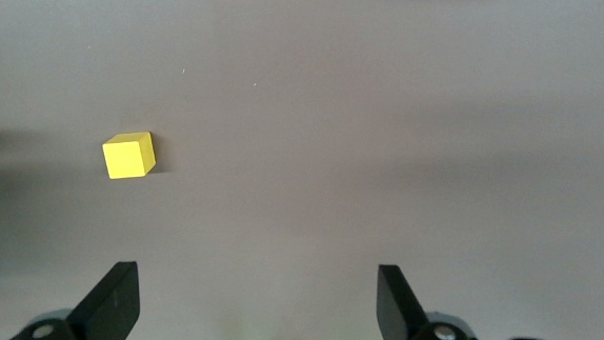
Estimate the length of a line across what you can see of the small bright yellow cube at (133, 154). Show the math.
Real span ≈ 6.4 cm
Opposite edges: (105, 158), (154, 152)
Span in the image = √((154 − 105)² + (158 − 152)²) = 49 px
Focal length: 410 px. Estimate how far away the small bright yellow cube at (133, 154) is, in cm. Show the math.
Distance = focal length × real span / span in the image = 410 × 6.4 / 49 = 53.6 cm
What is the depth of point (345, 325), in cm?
66.4
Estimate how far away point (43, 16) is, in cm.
53.9
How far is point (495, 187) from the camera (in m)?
0.595
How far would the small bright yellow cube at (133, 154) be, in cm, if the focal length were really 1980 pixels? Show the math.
Distance = focal length × real span / span in the image = 1980 × 6.4 / 49 = 258.6 cm
